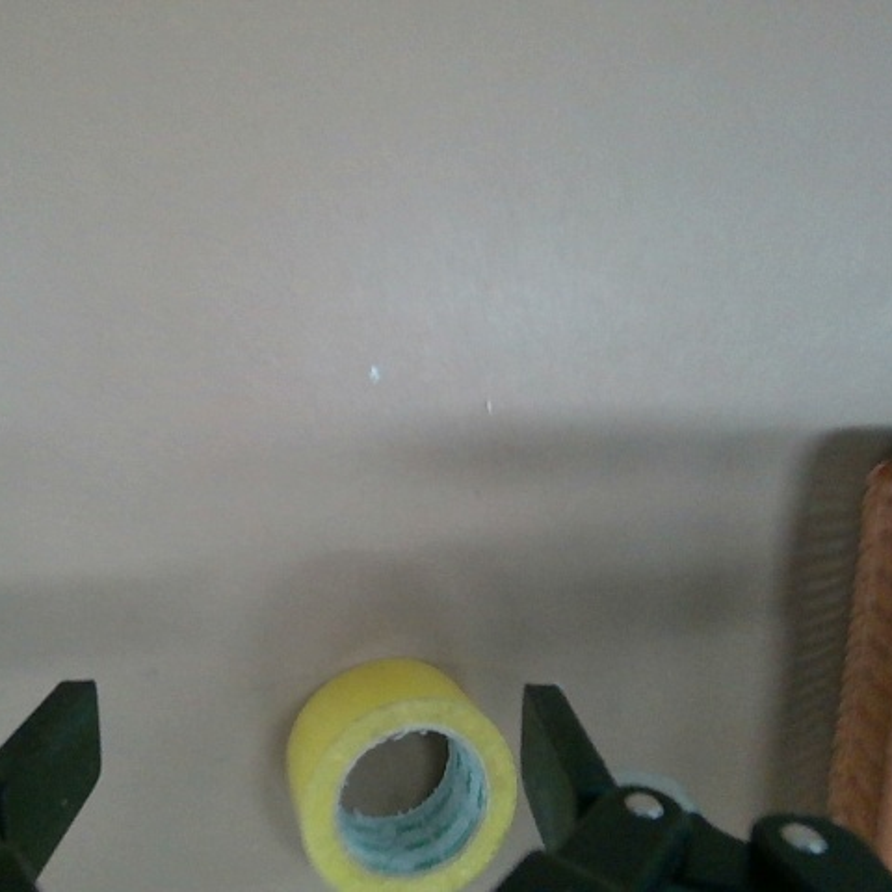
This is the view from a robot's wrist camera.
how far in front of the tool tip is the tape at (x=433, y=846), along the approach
Roughly 187mm.
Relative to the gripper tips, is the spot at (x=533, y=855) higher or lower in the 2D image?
Lower.
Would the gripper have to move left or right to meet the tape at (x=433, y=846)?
Right.
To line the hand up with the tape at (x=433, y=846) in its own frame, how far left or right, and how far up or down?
Right: 50mm and down: 154mm.
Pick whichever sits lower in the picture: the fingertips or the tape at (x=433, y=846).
The tape at (x=433, y=846).
